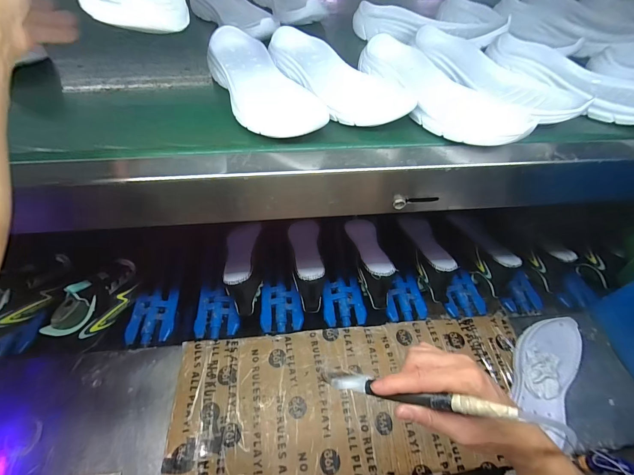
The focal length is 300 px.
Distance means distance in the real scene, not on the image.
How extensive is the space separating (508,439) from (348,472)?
31.2 cm

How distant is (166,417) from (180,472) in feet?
0.29

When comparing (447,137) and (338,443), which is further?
(338,443)

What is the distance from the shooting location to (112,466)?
477 mm

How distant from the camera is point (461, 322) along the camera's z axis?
65.2cm

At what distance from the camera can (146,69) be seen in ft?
1.63

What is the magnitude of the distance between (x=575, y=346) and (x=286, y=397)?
593mm

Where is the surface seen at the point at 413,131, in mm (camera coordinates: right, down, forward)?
(124, -137, 391)

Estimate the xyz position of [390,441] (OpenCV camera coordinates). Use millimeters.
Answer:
(122, 342, 508)

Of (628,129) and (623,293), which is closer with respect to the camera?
(628,129)

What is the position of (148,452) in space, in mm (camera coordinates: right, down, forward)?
(-272, 349, 492)

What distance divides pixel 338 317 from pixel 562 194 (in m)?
0.56

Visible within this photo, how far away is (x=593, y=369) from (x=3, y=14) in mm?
1009

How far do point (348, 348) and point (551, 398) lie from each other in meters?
0.36

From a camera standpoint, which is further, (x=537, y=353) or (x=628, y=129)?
(x=537, y=353)

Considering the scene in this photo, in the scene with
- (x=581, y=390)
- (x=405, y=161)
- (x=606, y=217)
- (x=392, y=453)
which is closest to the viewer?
(x=405, y=161)

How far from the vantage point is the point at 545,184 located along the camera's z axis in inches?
26.35

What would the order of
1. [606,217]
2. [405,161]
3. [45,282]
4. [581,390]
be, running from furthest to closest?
1. [606,217]
2. [45,282]
3. [581,390]
4. [405,161]

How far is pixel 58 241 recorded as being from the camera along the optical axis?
2.244 feet

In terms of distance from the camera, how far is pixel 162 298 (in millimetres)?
696

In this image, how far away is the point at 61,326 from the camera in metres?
0.56

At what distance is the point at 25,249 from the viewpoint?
62.5 centimetres

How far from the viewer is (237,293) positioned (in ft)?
2.07
